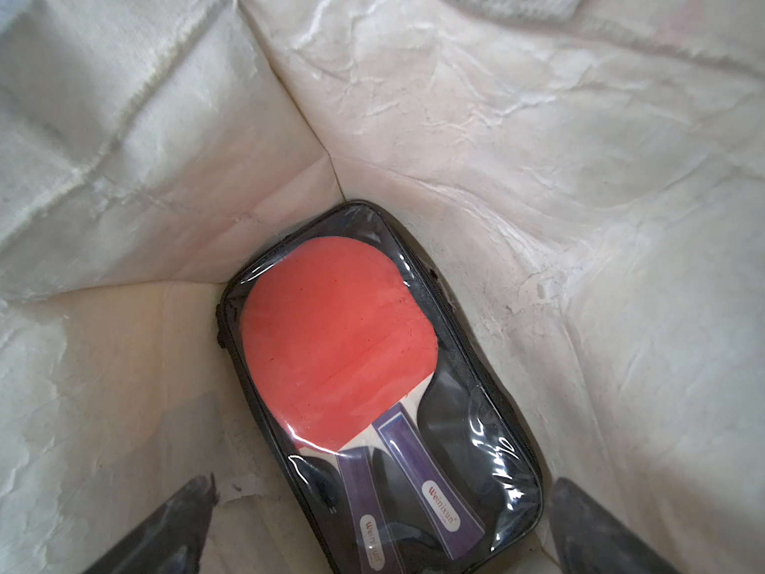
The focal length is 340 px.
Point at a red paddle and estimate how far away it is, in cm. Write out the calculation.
Location: (339, 340)
Edge pixels: (299, 446), (433, 371)
Apparent size = sqrt((433 - 299)^2 + (446 - 371)^2) = 154 px
Real size ≈ 12.1 cm
Distance = focal length * real size / apparent size = 340 * 12.1 / 154 = 26.7 cm
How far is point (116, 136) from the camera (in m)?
0.09
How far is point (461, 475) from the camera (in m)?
0.25
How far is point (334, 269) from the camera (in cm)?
28.9
